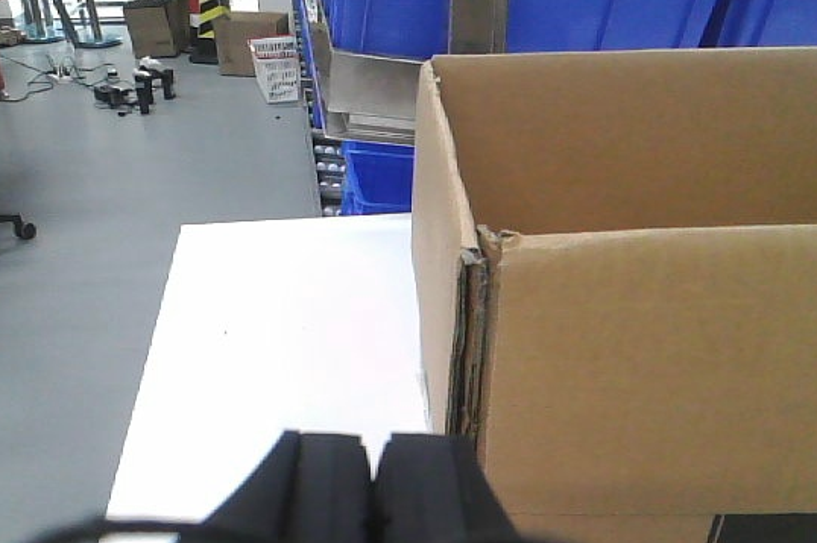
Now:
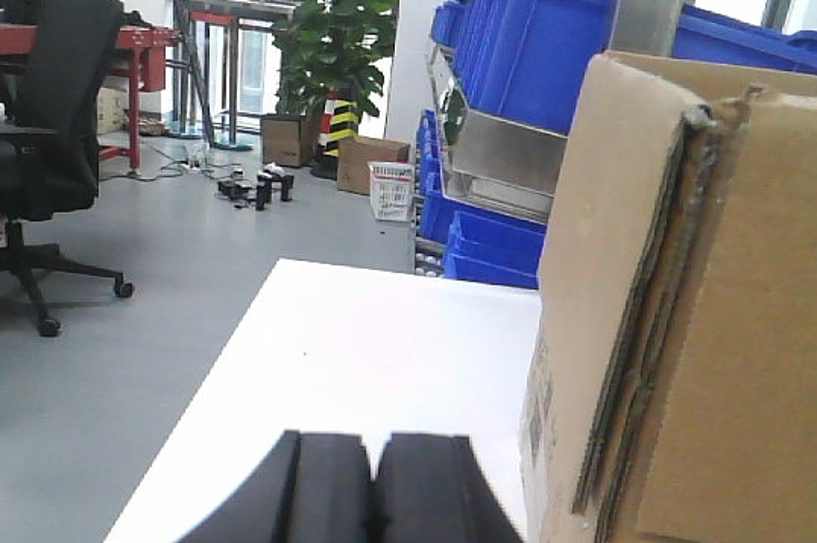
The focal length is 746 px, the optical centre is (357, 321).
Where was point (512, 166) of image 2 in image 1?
[382, 97]
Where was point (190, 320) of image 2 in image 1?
[102, 251]
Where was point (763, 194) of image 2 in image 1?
[521, 305]
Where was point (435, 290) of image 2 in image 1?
[336, 232]
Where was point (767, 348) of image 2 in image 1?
[545, 394]
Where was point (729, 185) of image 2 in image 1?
[498, 303]
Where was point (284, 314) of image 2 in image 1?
[199, 292]
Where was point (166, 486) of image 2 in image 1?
[133, 495]
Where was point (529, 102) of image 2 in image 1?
[387, 35]
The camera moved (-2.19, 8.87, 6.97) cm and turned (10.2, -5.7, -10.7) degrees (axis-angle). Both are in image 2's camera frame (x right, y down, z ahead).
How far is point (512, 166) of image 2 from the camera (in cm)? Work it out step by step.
Same point in image 1: (382, 97)
Lens distortion: small
With the camera's turn undone = (382, 97) rotated by (-10.2, 5.7, 10.7) degrees = (482, 249)
Parallax in y = 249 - 166 = 83 px
Pixels from centre = 249 - 321 = -72 px
Depth = (focal length × move down - pixels from centre × move ahead) / parallax = (746 × 8.87 - (-72) × 6.97) / 83 = (6617.02 - (-501.84)) / 83 = 7118.86 / 83 = 85.8 cm
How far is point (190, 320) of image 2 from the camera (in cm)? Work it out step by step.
Same point in image 1: (102, 251)
Lens distortion: small
With the camera's turn undone = (102, 251) rotated by (-10.2, 5.7, 10.7) degrees = (188, 346)
Parallax in y = 346 - 320 = 26 px
Pixels from centre = 346 - 321 = 25 px
Depth = (focal length × move down - pixels from centre × move ahead) / parallax = (746 × 8.87 - 25 × 6.97) / 26 = (6617.02 - 174.25) / 26 = 6442.77 / 26 = 247.8 cm
